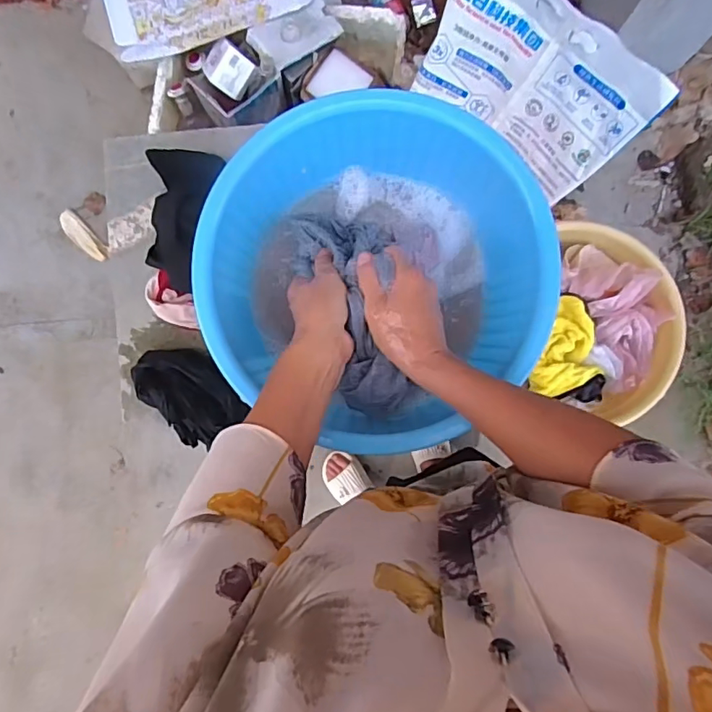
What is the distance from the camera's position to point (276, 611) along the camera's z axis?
0.858 ft

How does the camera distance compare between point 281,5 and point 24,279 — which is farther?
point 24,279

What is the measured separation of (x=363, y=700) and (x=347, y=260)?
39.8cm

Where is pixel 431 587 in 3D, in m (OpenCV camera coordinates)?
(0.043, 0.134, 0.300)

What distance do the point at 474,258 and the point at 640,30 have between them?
3.622ft

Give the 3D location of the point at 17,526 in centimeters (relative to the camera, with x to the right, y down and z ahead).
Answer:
(-100.4, 50.6, 149.5)

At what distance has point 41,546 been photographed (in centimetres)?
149.2

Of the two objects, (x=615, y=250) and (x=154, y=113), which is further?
(x=154, y=113)

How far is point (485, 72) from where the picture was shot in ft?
2.76

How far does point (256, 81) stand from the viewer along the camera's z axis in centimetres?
119.3

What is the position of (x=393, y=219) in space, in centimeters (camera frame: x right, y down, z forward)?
(4.4, -16.3, 62.3)

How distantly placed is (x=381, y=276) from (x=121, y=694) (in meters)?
0.38

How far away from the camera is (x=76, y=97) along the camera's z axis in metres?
1.53

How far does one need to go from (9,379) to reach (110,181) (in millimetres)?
801

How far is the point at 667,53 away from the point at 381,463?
1321mm

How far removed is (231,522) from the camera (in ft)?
1.19

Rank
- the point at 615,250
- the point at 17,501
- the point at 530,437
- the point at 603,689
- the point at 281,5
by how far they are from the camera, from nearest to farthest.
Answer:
the point at 603,689 → the point at 530,437 → the point at 615,250 → the point at 281,5 → the point at 17,501

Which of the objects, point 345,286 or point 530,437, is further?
point 345,286

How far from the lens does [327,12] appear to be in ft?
3.90

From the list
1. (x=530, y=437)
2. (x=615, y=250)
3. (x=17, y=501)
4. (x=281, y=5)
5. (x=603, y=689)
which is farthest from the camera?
(x=17, y=501)

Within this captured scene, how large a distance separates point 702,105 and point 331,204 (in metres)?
1.43

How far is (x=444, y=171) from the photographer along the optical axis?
570 millimetres

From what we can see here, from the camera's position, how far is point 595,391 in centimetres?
99.1
